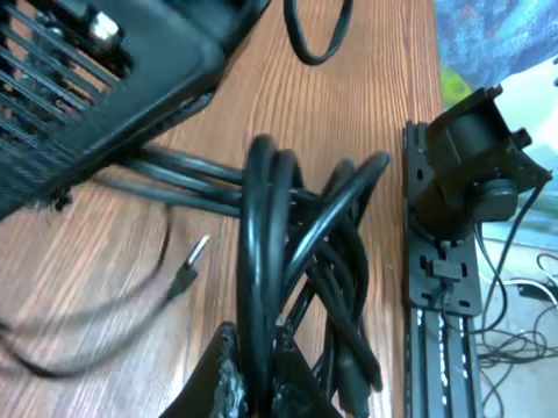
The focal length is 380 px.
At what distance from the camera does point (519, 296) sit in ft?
4.350

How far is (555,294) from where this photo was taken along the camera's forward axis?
1.345 meters

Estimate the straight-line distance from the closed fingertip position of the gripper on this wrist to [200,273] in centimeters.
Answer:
30.0

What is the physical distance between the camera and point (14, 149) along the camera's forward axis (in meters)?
0.093

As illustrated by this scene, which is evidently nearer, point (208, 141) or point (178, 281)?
point (178, 281)

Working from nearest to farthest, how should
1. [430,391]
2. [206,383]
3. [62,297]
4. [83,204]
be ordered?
[206,383] < [430,391] < [62,297] < [83,204]

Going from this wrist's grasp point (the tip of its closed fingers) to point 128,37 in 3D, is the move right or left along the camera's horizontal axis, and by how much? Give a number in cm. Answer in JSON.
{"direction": "left", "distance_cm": 2.9}

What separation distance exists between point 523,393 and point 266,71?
1227 mm

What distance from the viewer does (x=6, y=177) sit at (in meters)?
0.094

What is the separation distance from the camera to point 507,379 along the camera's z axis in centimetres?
117.4

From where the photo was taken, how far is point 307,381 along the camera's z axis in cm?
6.5

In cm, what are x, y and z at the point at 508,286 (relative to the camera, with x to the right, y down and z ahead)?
(79.7, 26.9, 134.2)

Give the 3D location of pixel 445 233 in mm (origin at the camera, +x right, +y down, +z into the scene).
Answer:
(159, 24, 368)

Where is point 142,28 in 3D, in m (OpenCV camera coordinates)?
(-0.031, -0.041, 0.084)

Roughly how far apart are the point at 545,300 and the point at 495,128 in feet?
4.416

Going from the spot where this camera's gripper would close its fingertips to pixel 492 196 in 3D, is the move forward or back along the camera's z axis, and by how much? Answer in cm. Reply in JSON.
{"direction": "forward", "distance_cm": 18.7}

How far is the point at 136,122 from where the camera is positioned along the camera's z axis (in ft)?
0.300

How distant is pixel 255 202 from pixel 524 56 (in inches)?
38.61

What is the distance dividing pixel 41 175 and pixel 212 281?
0.976ft

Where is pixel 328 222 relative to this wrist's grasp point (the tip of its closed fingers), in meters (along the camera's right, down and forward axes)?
(0.020, -0.030, 0.019)

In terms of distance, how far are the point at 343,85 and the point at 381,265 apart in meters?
0.278

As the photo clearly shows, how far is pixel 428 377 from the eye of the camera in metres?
0.334

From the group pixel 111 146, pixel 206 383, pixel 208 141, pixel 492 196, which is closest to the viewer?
pixel 206 383

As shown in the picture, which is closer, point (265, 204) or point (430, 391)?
point (265, 204)

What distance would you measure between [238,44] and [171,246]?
1.088 ft

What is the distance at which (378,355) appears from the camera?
1.173 feet

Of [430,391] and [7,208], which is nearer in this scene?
[7,208]
